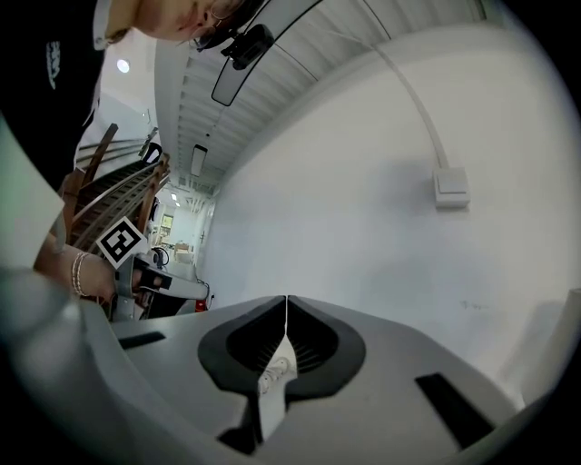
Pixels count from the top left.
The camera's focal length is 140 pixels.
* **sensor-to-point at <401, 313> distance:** 261 millimetres
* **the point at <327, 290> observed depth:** 452 millimetres
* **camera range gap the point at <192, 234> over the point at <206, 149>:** 3006 millimetres
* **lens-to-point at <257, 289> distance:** 813 millimetres
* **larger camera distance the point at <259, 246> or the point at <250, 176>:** The point at <250, 176>
